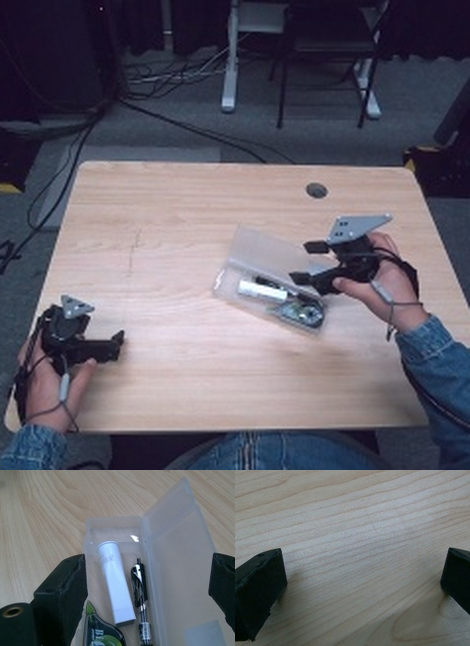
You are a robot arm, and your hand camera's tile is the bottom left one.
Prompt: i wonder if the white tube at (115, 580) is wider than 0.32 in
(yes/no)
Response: Yes.

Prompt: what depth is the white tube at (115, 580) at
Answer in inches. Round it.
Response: 8

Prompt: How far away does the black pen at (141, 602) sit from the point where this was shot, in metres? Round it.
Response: 0.20

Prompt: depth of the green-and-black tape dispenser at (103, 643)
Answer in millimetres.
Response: 173

